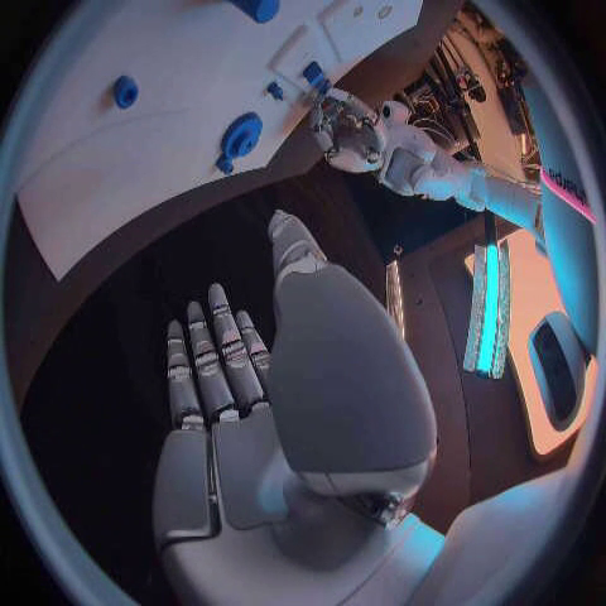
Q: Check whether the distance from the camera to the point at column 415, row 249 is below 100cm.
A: No
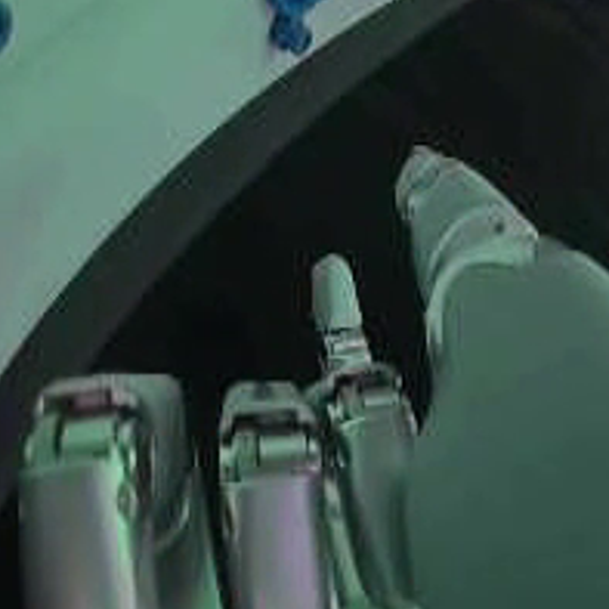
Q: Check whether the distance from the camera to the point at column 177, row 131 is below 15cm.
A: No
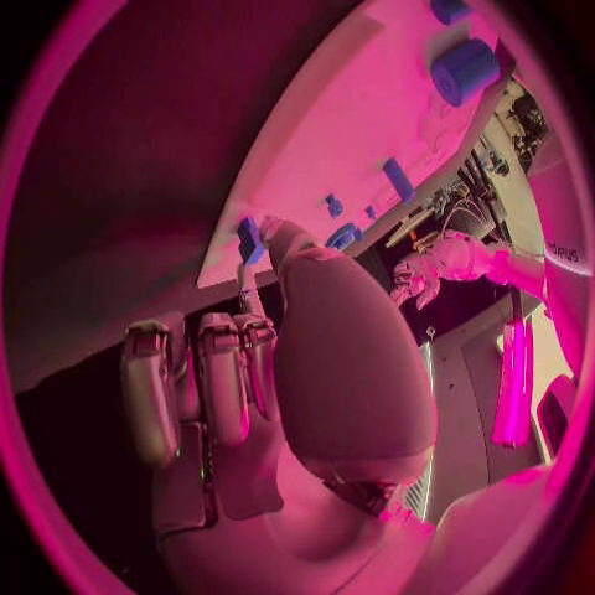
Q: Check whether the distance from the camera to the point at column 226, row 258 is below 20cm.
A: Yes
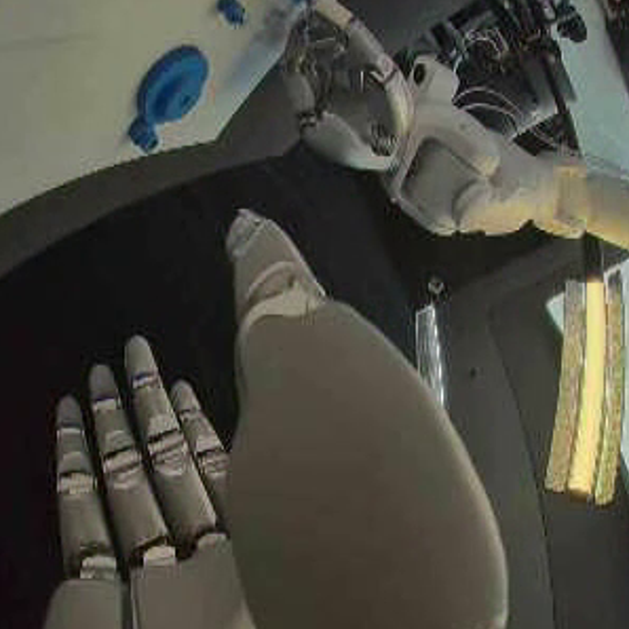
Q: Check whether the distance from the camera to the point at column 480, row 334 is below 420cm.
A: Yes
